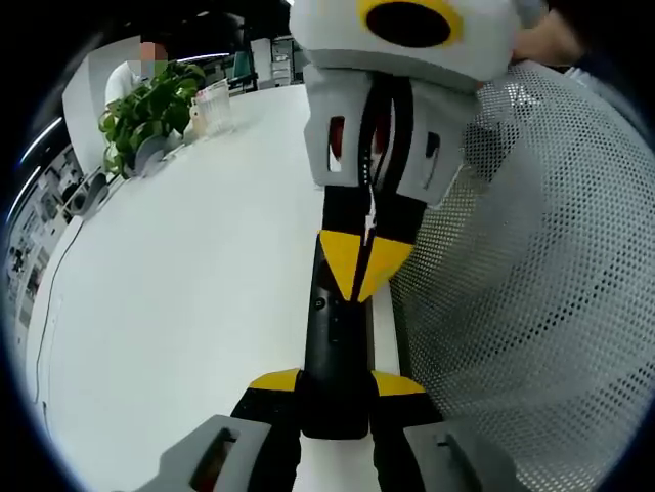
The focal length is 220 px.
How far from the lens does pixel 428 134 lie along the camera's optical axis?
82mm

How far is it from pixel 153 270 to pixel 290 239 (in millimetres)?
173

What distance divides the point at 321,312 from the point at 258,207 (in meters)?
0.15

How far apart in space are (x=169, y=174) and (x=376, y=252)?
0.45m

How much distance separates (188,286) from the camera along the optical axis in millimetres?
174

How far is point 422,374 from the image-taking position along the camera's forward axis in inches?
5.40

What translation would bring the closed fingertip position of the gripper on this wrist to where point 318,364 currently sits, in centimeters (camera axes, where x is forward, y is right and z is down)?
(0.7, -1.0, 1.6)

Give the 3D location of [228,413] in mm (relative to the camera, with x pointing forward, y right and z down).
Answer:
(113, -78, 108)

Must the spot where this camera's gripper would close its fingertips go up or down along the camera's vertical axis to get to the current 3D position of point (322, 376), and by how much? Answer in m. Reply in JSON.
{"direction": "down", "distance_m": 0.022}

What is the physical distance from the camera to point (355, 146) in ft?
0.29

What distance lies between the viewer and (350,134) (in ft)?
0.29

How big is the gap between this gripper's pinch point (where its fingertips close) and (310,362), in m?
0.02

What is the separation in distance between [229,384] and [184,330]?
0.07 meters

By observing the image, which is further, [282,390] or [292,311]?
[292,311]

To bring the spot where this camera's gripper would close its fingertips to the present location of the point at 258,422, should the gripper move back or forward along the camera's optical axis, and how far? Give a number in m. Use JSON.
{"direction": "back", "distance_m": 0.065}

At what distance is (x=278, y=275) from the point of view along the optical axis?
0.598ft

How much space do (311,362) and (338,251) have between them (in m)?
0.08

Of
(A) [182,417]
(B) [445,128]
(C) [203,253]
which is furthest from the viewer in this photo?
(C) [203,253]

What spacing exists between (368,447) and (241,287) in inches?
6.36

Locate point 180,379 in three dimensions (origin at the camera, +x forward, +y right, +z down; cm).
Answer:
(12.3, -12.8, 9.5)

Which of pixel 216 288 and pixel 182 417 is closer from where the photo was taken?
pixel 182 417

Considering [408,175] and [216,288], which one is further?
[216,288]

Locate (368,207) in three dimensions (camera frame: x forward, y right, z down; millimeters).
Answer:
(109, 16, -29)

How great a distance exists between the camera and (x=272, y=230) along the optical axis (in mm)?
213

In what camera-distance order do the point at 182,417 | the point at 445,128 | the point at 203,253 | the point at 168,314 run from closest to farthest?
the point at 445,128, the point at 182,417, the point at 168,314, the point at 203,253

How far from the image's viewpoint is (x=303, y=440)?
106 mm

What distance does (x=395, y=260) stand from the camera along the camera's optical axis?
11.9cm
